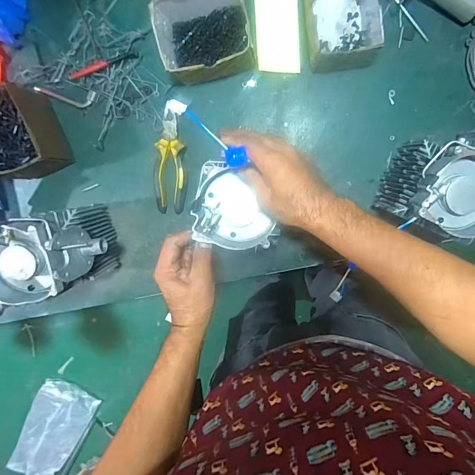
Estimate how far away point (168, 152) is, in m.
0.616
